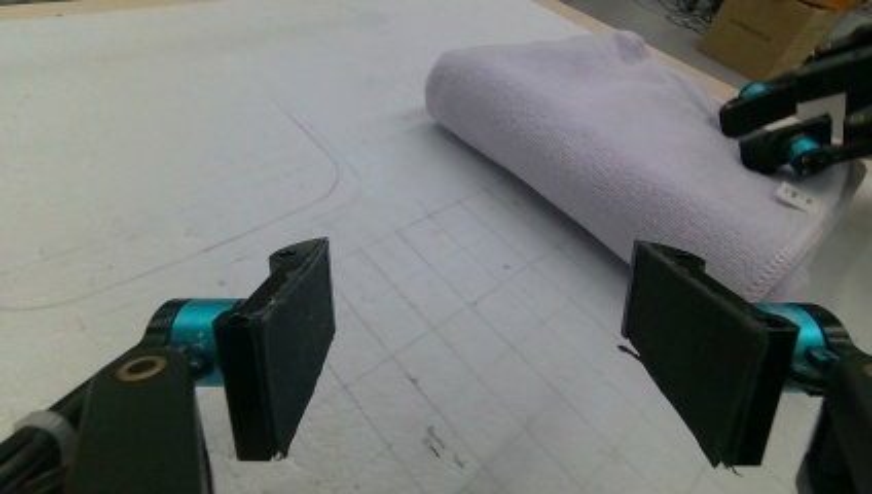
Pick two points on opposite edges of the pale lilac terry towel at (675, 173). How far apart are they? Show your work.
Real size ≈ 18.4 cm
Edge pixels: (459, 50), (812, 251)
Size in pixels = √((812 − 459)² + (251 − 50)²) = 406 px
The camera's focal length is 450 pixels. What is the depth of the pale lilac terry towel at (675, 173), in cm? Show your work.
Depth = focal length × real size / size in pixels = 450 × 18.4 / 406 = 20.4 cm
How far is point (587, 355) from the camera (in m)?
0.173
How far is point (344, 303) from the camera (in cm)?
17.0
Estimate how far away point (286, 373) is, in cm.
7.5
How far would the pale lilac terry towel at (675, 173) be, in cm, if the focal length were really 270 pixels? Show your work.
Depth = focal length × real size / size in pixels = 270 × 18.4 / 406 = 12.2 cm
